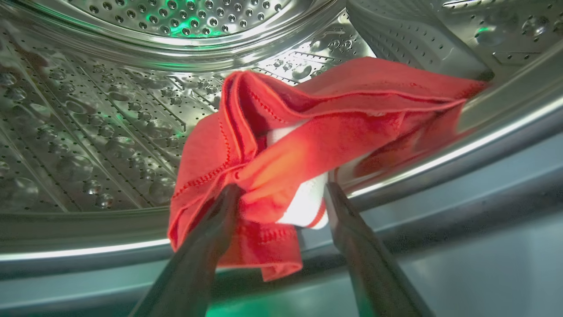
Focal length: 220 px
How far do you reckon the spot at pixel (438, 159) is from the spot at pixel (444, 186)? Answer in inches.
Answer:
0.5
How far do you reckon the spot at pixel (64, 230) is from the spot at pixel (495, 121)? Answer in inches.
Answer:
8.3
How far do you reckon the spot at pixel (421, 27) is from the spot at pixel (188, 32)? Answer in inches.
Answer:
10.7
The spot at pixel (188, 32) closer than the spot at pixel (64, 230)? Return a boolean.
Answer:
False
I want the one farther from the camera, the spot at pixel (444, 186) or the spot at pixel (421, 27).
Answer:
spot at pixel (421, 27)
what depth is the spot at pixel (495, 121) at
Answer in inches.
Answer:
3.0
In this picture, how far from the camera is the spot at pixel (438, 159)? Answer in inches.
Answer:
3.4
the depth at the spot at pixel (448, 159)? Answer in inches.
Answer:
3.3
